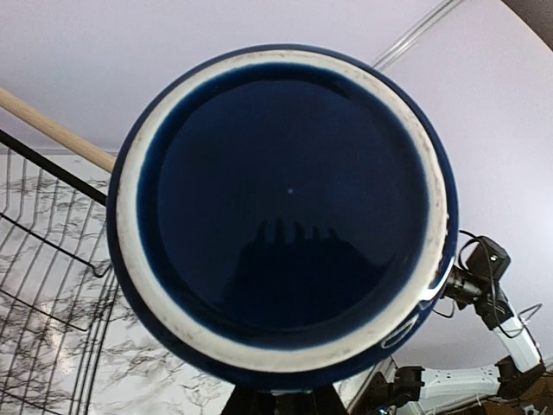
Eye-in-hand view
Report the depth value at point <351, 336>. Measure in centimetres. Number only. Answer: 6.0
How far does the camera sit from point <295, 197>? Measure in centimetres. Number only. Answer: 7.7
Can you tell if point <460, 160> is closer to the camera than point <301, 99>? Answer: No
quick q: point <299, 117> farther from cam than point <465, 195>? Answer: No
